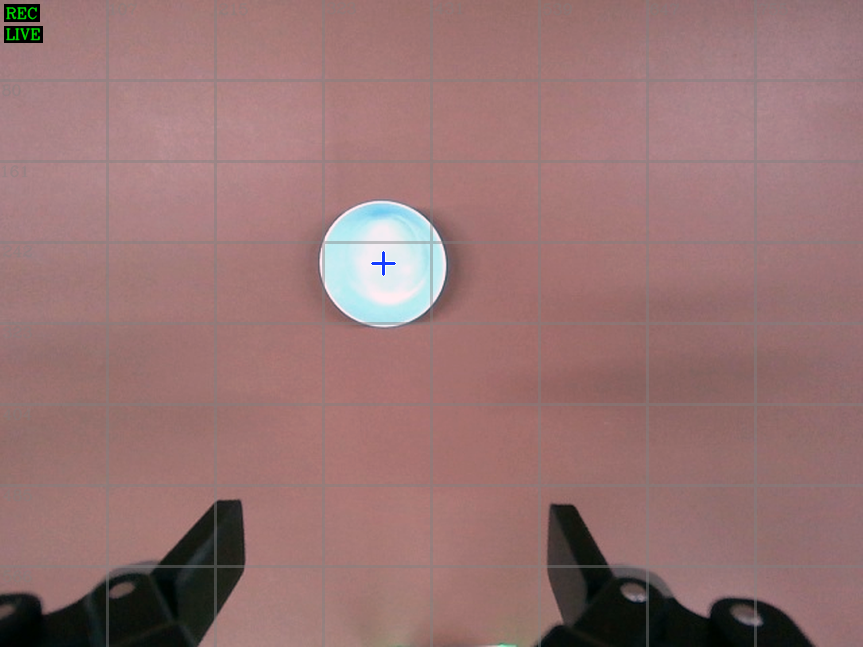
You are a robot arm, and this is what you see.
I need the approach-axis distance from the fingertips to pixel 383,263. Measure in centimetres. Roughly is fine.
38 centimetres

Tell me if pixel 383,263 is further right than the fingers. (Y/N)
N

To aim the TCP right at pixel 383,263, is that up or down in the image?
up

